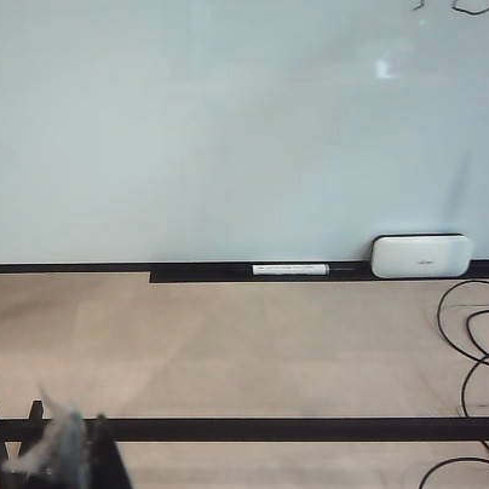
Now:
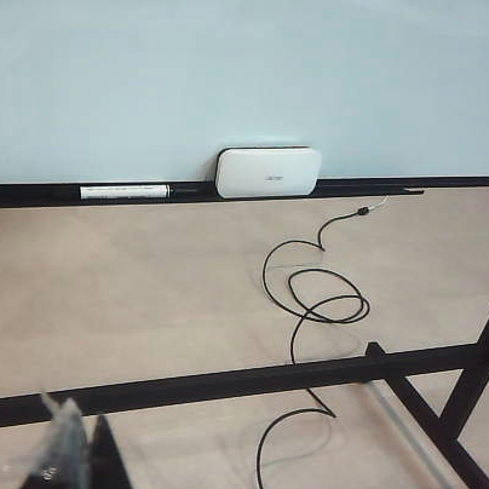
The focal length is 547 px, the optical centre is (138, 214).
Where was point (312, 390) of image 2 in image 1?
[485, 442]
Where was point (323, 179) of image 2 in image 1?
[478, 260]
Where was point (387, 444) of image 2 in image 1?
out of view
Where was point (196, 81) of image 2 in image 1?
[352, 185]
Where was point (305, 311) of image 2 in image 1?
[483, 355]
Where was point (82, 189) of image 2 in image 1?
[254, 267]
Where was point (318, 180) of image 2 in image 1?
[472, 261]
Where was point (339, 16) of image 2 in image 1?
[485, 130]
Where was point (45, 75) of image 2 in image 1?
[228, 186]
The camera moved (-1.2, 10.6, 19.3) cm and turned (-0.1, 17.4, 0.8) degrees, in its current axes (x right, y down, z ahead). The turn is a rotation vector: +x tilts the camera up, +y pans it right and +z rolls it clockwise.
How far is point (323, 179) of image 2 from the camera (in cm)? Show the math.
Match in image 1: (478, 260)
Lens distortion: small
With the camera's turn undone = (478, 260) rotated by (0.1, -17.4, -0.8) degrees = (280, 250)
Shift in y = 250 - 179 = 71 px
Pixels from centre = 250 - 214 = 36 px
Depth = (focal length * move down - pixels from centre * move ahead) / shift = (547 * 10.6 - 36 * 19.3) / 71 = (5798.2 - 694.8) / 71 = 5103.4 / 71 = 71.9 cm
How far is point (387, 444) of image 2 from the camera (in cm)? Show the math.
Match in image 1: out of view, so can't triangulate
Depth ~ 120.1 cm
